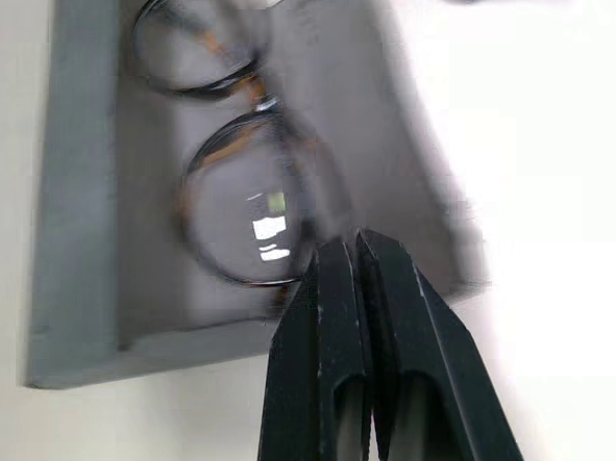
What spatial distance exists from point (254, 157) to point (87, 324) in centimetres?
8.0

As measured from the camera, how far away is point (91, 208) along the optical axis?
0.367ft

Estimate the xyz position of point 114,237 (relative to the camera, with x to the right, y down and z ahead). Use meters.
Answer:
(-0.053, 0.002, 0.112)

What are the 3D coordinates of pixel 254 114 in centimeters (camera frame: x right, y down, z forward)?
(-2.1, -4.5, 15.9)

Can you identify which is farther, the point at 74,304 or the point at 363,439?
the point at 74,304

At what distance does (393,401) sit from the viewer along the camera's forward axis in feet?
0.199

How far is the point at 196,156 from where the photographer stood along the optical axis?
0.151 metres

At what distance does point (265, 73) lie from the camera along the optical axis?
0.167 metres

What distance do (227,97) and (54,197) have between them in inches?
3.01

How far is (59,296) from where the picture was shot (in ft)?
0.341

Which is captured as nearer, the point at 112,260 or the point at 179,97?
the point at 112,260

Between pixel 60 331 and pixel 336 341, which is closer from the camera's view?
pixel 336 341

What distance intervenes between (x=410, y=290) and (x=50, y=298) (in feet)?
0.295

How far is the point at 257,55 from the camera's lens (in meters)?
0.171

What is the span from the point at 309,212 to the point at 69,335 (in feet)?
0.265

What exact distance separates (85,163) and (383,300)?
0.095 meters

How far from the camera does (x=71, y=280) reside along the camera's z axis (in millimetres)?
105

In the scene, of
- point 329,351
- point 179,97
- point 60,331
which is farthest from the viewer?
point 179,97

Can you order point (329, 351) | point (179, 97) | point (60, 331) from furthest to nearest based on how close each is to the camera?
point (179, 97) > point (60, 331) > point (329, 351)

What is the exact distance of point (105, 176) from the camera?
11.6 cm

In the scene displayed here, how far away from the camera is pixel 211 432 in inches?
3.99

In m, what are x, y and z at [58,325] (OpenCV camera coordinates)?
(-0.062, 0.024, 0.102)

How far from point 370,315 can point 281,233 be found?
0.078 meters
